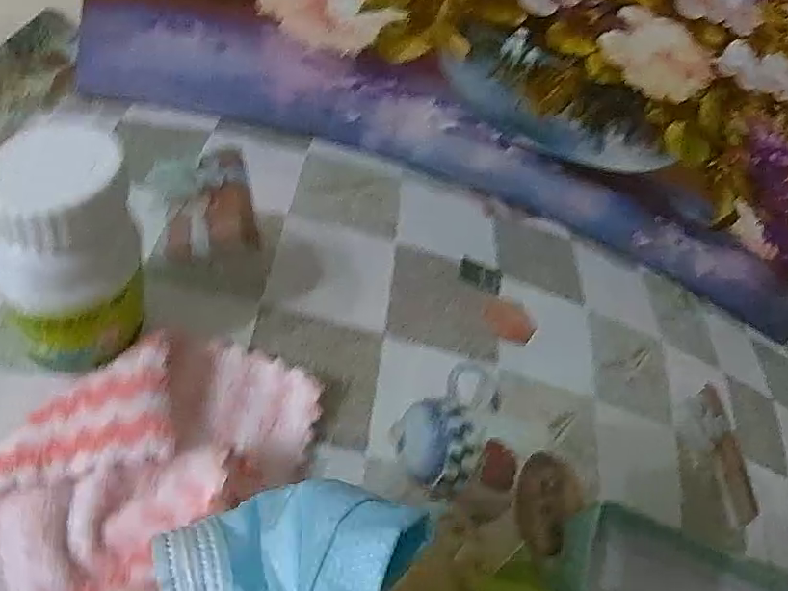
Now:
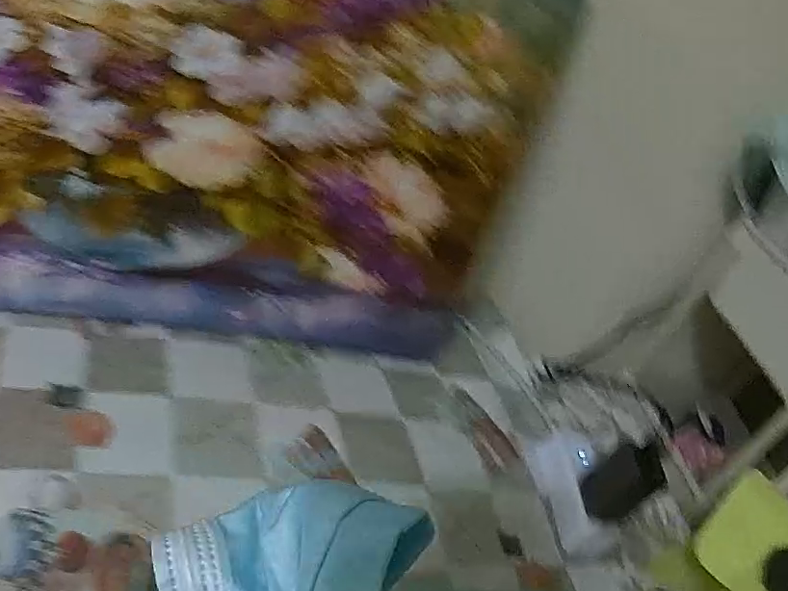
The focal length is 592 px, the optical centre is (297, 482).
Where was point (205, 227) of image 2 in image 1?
[638, 137]
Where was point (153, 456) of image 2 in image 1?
[577, 372]
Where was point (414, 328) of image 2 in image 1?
[786, 308]
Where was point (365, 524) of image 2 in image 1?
moved
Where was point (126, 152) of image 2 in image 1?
[576, 28]
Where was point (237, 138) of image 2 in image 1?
[690, 55]
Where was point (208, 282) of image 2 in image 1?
[625, 196]
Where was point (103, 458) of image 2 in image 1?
[526, 360]
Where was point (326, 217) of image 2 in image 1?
[749, 168]
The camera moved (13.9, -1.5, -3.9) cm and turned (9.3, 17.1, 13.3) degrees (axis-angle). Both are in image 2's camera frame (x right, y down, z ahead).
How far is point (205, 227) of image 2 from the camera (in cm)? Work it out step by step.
Same point in image 1: (638, 137)
Lens distortion: too large to triangulate
Estimated depth: about 40.4 cm
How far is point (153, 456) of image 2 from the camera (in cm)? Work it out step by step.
Same point in image 1: (577, 372)
Lens distortion: too large to triangulate
Estimated depth: about 37.4 cm
